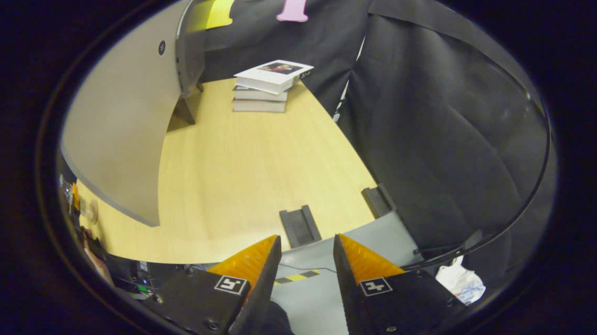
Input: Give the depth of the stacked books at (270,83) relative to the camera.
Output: 391 mm.
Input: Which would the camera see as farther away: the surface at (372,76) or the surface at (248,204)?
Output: The surface at (372,76).
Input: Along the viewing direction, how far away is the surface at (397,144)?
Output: 859 mm.
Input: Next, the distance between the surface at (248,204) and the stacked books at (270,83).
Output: 345 mm.
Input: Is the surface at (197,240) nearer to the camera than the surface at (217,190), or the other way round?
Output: The surface at (197,240).
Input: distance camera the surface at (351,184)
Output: 364 mm.
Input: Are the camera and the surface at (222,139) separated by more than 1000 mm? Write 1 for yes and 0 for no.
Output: 0
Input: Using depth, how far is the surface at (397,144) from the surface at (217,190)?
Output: 947 mm.
